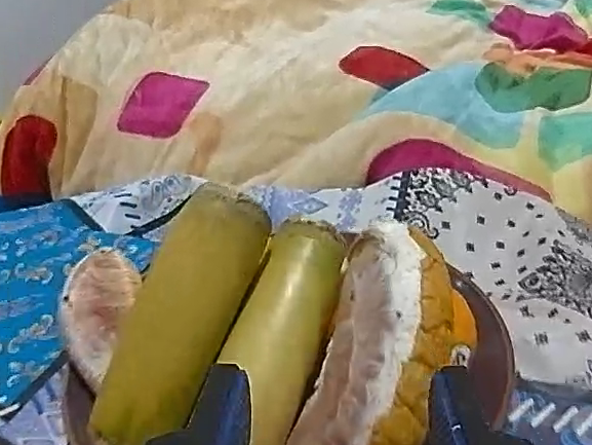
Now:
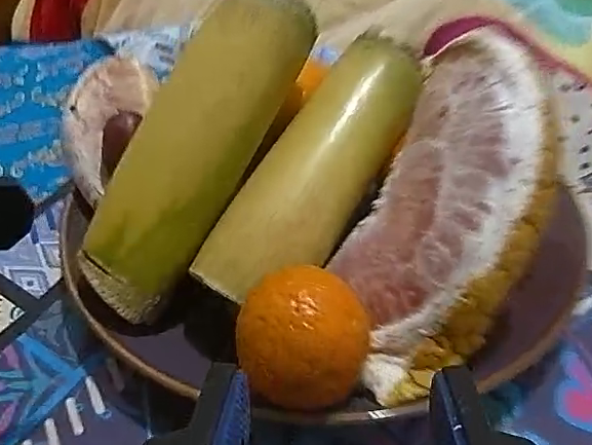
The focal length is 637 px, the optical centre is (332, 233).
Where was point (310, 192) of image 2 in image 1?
[262, 363]
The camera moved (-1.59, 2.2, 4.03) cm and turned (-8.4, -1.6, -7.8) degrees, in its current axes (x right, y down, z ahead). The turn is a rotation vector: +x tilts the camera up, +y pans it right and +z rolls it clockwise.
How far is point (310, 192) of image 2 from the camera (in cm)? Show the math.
Match in image 1: (262, 363)
Lens distortion: small
Without the rotation = (262, 363) rotated by (8.4, 1.6, 7.8) degrees = (271, 259)
Shift in y = 259 − 192 = 67 px
Pixels from centre = 259 − 233 = 26 px
Depth = (focal length × move down − pixels from centre × move ahead) / shift = (637 × 2.2 − 26 × 4.03) / 67 = (1401.4 − 104.78) / 67 = 1296.62 / 67 = 19.4 cm
